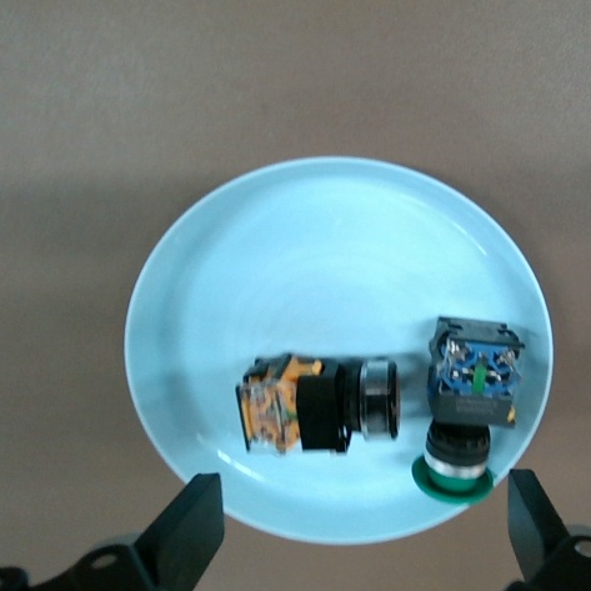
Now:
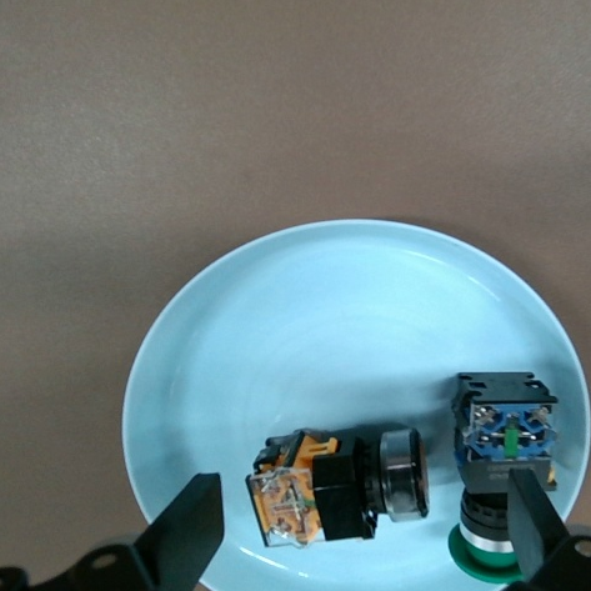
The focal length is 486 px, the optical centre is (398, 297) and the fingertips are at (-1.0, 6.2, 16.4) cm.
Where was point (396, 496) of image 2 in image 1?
[371, 416]
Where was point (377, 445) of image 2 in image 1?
[358, 372]
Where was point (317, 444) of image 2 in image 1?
[303, 364]
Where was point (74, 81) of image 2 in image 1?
out of view
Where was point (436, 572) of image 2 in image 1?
[399, 496]
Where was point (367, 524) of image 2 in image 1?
[342, 440]
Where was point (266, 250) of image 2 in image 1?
[273, 180]
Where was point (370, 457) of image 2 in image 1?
[350, 382]
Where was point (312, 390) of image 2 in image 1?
[302, 319]
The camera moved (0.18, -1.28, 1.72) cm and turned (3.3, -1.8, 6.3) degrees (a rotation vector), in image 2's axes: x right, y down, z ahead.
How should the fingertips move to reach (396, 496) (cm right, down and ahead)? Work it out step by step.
In image 1: (371, 416)
Lens distortion: small
Without the rotation = (371, 416) rotated by (-3.3, 1.8, -6.3) degrees = (401, 447)
Shift in y = 447 − 496 = -49 px
Pixels from centre = 447 − 297 = 150 px
Depth = (focal length × move down − pixels from centre × move ahead) ÷ shift = (486 × (-1.28) − 150 × 1.72) ÷ (-49) = (-622.08 − 258) ÷ (-49) = -880.08 ÷ (-49) = 18.0 cm
Right of the camera = (x − centre x) × depth ÷ focal length = (396 − 398) × 18.0 ÷ 486 = -0.1 cm
Down from the camera = (y − centre y) × depth ÷ focal length = (496 − 297) × 18.0 ÷ 486 = 7.4 cm
Offset = (right, down, depth) − fingertips = (-0.1, 7.4, 18.0) − (-1.0, 6.2, 16.4) = (0.9, 1.2, 1.6) cm
If I closed now, would that point be between the fingertips? maybe
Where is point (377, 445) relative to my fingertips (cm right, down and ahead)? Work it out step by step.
In image 1: (358, 372)
Lens distortion: small
Without the rotation = (358, 372) rotated by (-3.3, 1.8, -6.3) degrees = (383, 404)
Shift in y = 404 − 445 = -41 px
Pixels from centre = 404 − 297 = 107 px
Depth = (focal length × move down − pixels from centre × move ahead) ÷ shift = (486 × (-1.28) − 107 × 1.72) ÷ (-41) = (-622.08 − 184.04) ÷ (-41) = -806.12 ÷ (-41) = 19.7 cm
Right of the camera = (x − centre x) × depth ÷ focal length = (377 − 398) × 19.7 ÷ 486 = -0.9 cm
Down from the camera = (y − centre y) × depth ÷ focal length = (445 − 297) × 19.7 ÷ 486 = 6.0 cm
Offset = (right, down, depth) − fingertips = (-0.9, 6.0, 19.7) − (-1.0, 6.2, 16.4) = (0.1, -0.2, 3.3) cm
If I closed now, would that point be between the fingertips? no
